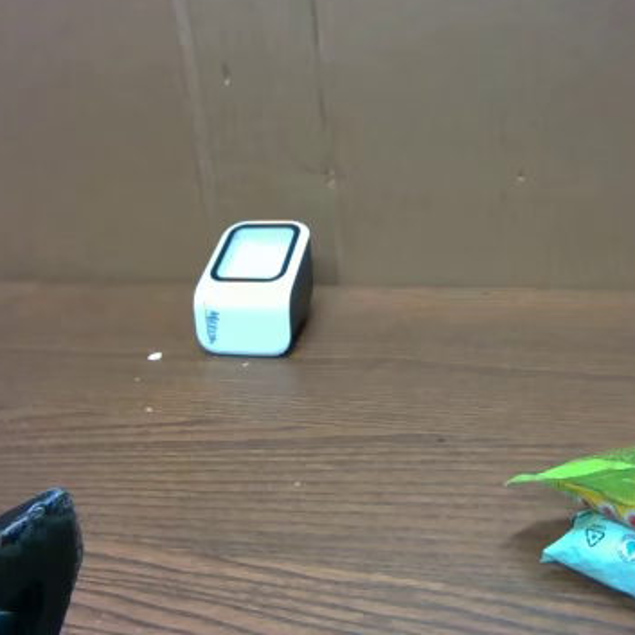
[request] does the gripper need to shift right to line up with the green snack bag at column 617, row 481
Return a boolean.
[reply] True
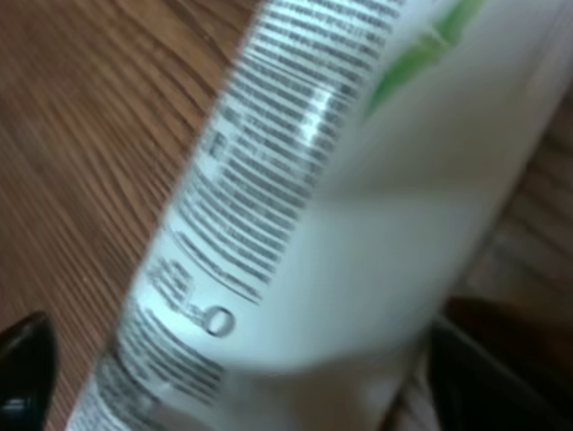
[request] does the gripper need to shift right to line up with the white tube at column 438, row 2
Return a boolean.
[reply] True
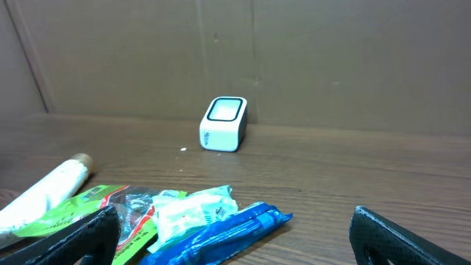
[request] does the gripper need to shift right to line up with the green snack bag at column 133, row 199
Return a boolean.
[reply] False
